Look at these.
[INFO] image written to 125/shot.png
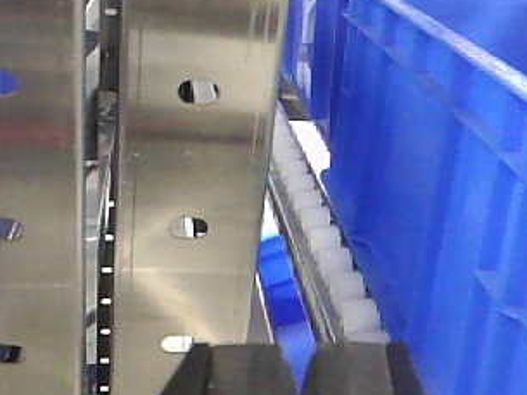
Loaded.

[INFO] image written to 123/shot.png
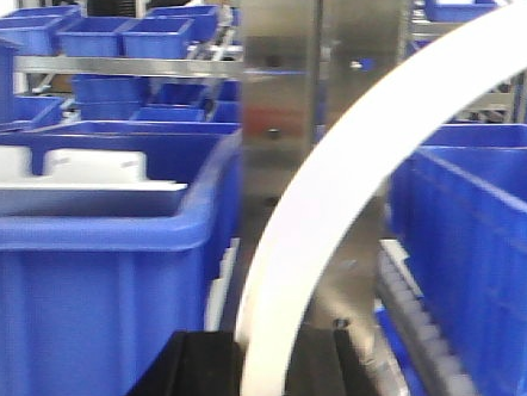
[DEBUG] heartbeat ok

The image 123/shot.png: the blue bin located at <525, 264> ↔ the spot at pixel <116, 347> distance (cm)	27
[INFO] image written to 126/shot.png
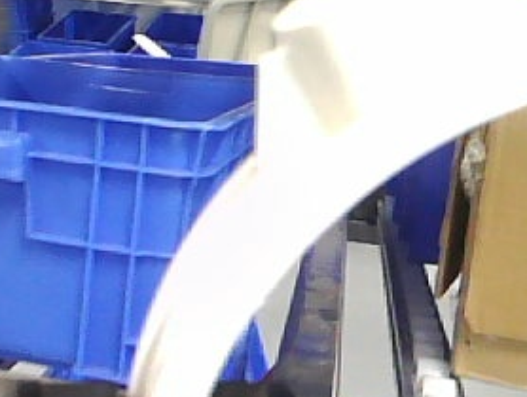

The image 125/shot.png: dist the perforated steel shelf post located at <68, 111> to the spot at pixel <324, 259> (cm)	35
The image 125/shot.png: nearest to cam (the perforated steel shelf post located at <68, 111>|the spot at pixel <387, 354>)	spot at pixel <387, 354>
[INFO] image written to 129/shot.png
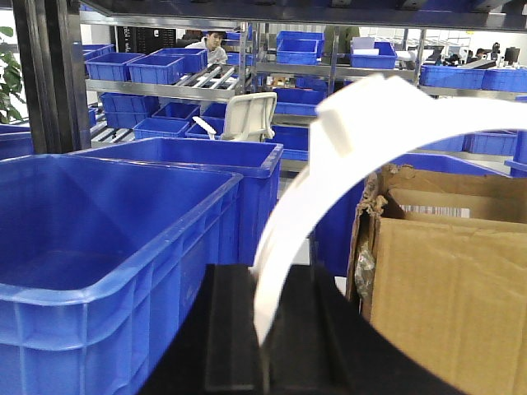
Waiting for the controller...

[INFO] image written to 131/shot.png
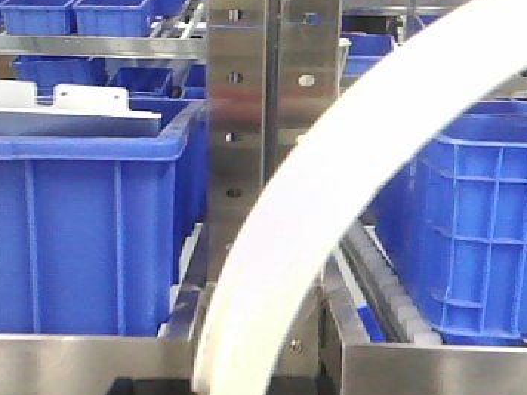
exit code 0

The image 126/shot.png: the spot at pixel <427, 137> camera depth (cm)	10
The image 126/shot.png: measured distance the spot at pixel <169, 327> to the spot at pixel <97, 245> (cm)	45
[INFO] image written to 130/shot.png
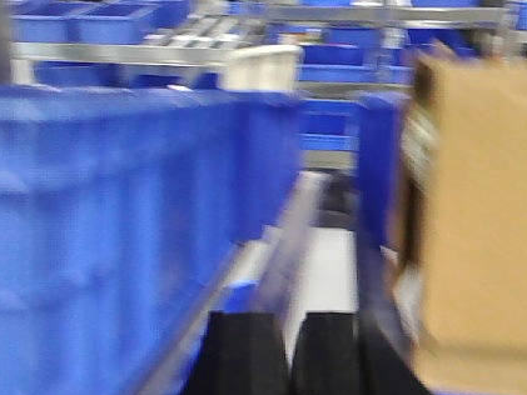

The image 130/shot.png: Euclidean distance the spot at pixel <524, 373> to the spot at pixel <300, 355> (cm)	29
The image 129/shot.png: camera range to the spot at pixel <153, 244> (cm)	29
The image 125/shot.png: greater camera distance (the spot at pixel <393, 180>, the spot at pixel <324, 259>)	spot at pixel <324, 259>
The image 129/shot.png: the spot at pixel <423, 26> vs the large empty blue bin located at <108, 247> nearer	large empty blue bin located at <108, 247>
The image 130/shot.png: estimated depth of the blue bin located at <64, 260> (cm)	28
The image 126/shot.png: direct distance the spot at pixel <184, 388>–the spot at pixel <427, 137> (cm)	4
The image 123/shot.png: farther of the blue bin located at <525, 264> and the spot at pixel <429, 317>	spot at pixel <429, 317>
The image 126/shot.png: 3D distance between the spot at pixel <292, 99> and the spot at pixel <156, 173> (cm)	43
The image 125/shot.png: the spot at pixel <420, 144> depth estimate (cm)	43
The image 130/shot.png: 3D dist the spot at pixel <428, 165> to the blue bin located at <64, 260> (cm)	19
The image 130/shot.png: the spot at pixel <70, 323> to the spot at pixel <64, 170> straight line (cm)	7
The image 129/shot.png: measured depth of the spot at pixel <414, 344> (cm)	32
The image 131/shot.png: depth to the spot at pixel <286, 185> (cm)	9
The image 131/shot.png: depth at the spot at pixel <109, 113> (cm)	53
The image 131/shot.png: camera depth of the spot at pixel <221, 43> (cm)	59
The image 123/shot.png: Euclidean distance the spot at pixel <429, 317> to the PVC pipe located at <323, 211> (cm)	69
